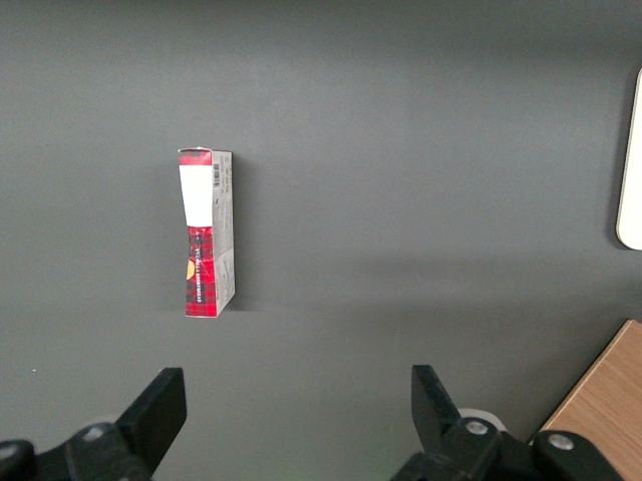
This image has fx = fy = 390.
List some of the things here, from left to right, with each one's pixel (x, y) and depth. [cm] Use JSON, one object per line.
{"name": "red and white box", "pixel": [206, 173], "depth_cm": 43.5}
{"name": "brown wooden board", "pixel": [604, 407], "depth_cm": 54.7}

